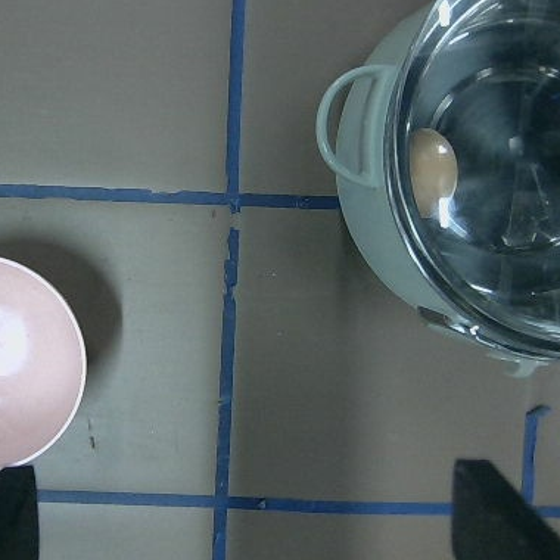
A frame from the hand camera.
Expressed in the hand's own frame, the displacement to the brown egg is 14 centimeters to the right, 7 centimeters up and 29 centimeters forward.
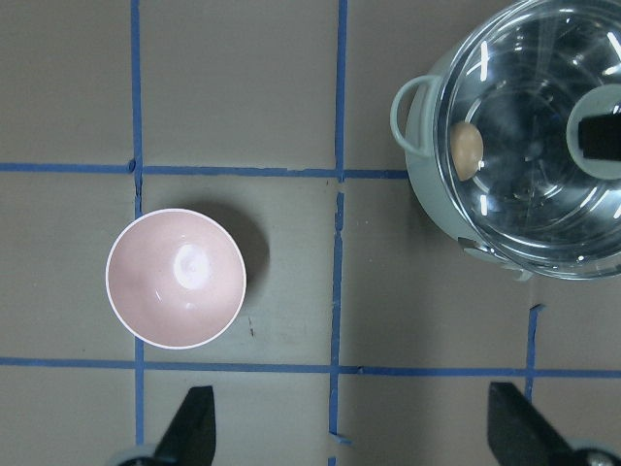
Expressed in the hand's own frame, the displacement to the brown egg is 14 centimeters to the right, 12 centimeters up and 31 centimeters forward.
